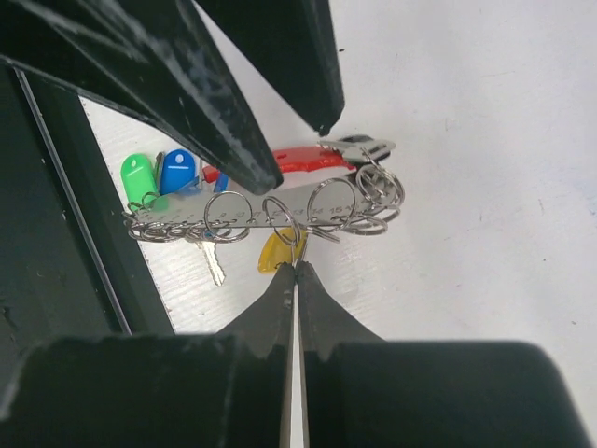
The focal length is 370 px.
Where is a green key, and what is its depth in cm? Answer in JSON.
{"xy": [137, 175], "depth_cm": 23.6}
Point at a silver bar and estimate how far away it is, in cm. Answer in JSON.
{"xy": [247, 213], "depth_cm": 16.6}
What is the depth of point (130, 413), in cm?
3.0
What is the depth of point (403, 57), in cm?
24.7
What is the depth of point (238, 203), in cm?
17.0
